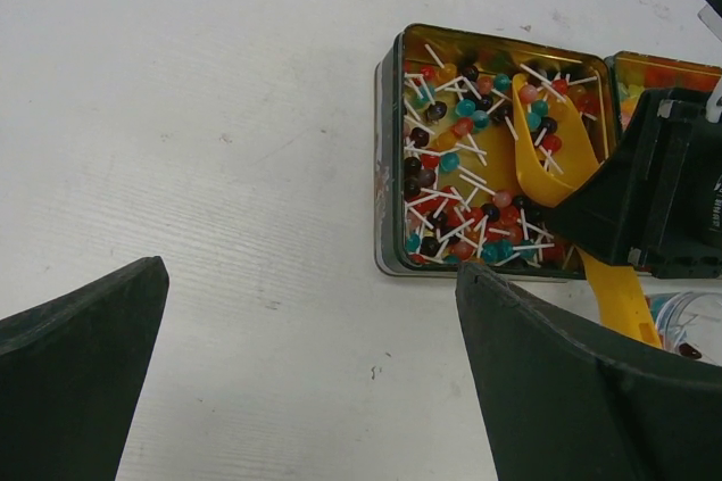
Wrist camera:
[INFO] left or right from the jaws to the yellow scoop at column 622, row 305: right
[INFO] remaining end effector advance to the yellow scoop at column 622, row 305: 74 mm
